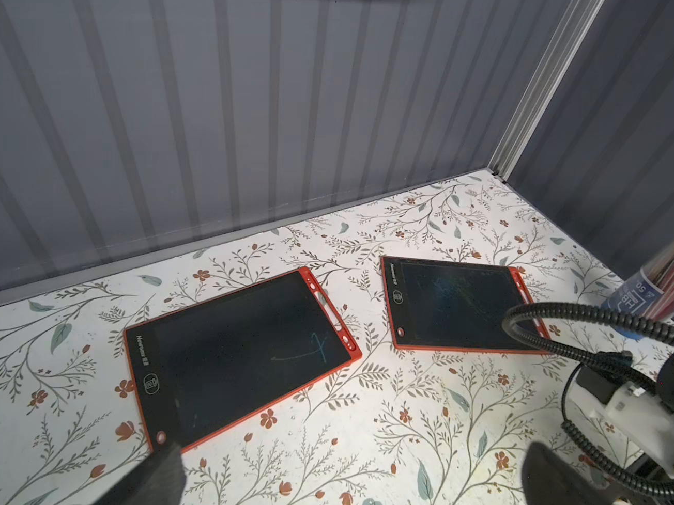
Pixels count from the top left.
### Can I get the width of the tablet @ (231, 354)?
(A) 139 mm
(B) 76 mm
(A) 139 mm

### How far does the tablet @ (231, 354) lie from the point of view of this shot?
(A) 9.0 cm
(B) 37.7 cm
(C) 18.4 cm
(B) 37.7 cm

